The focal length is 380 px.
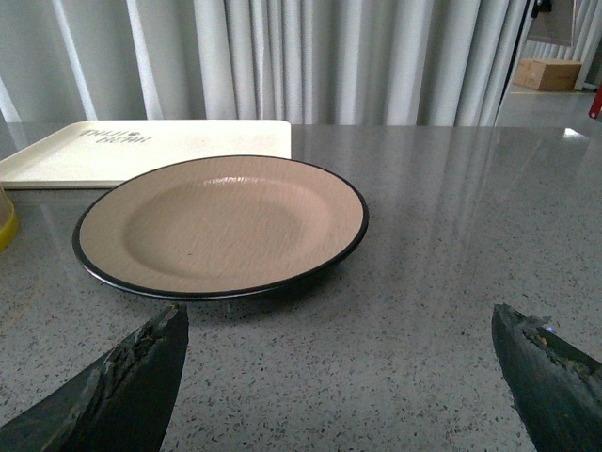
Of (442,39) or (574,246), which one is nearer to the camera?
(574,246)

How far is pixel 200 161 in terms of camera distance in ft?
1.25

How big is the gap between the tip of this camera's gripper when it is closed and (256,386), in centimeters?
13.5

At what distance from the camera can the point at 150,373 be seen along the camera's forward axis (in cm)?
7.9

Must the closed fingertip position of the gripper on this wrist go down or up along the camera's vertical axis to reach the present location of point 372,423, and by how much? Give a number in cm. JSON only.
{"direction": "down", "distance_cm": 7.8}

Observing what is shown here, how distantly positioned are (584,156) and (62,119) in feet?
3.06

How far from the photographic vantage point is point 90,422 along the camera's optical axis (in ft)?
0.20

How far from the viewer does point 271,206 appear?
1.172 feet

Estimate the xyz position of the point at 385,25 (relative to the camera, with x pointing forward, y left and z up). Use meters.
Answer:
(0.654, -0.147, 0.360)

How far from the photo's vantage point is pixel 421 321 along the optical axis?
259mm

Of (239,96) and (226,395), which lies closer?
(226,395)

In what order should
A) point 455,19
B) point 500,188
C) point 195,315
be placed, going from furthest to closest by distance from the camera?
1. point 455,19
2. point 500,188
3. point 195,315

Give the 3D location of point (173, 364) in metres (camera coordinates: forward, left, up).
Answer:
(0.090, 0.031, -0.032)

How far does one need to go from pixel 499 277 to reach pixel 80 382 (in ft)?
1.02

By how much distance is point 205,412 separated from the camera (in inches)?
7.80

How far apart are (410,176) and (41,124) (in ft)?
2.21

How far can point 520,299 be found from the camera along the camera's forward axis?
281 millimetres

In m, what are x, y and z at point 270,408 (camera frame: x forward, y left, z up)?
(0.201, 0.017, -0.096)

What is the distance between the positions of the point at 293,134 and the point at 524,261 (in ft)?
1.43

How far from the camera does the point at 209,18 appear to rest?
1.990 ft

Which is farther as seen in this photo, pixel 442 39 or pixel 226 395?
pixel 442 39

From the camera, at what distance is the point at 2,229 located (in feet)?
1.10

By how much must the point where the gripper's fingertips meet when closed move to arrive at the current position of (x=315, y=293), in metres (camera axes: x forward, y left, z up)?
(0.183, -0.003, -0.025)

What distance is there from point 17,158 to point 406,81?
2.068 ft

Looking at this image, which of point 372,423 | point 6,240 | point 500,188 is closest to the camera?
point 372,423

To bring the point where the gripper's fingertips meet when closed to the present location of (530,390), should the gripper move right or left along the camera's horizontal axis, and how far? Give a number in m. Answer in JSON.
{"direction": "right", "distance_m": 0.044}

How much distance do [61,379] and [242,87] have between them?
0.57 m
